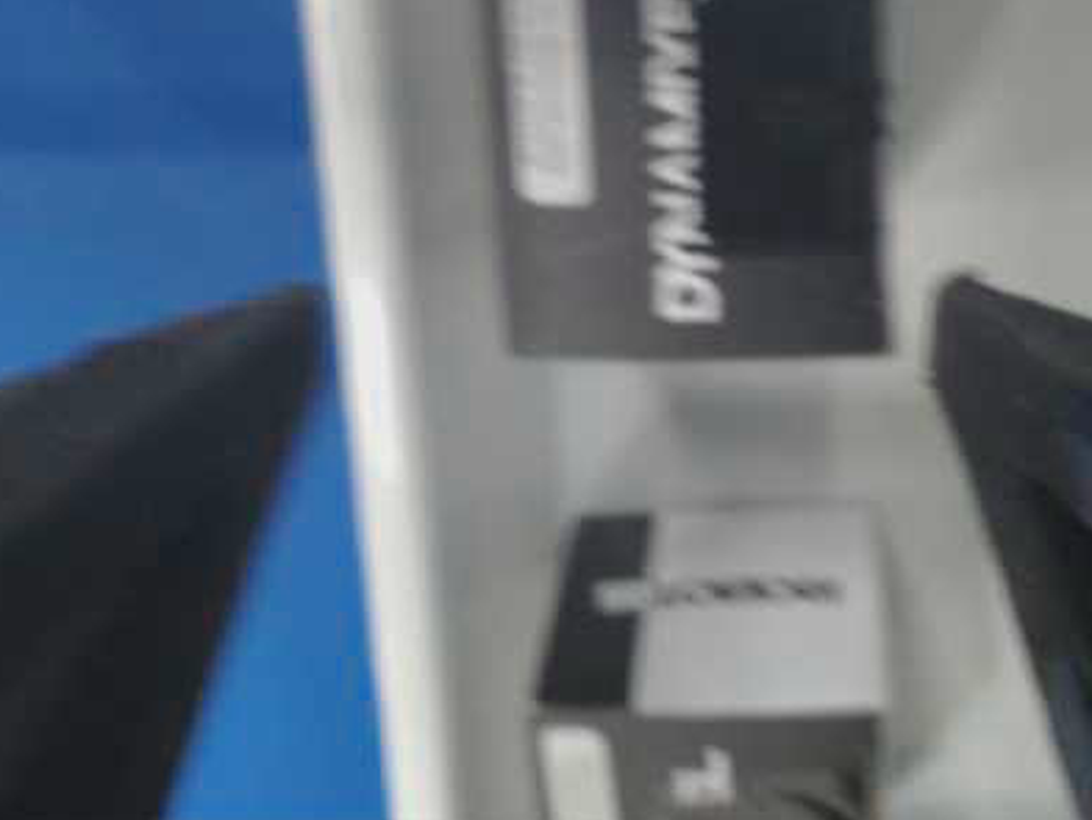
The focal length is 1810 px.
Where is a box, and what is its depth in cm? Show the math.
Position in the image: (709, 701)
Edge pixels: (542, 673), (883, 668)
Apparent size = √((883 − 542)² + (673 − 668)²) = 341 px
True size ≈ 4.5 cm
Distance from the camera = focal length × true size / apparent size = 1810 × 4.5 / 341 = 23.9 cm
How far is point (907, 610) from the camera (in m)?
0.284
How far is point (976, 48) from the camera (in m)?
0.252
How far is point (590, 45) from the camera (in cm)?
20.2
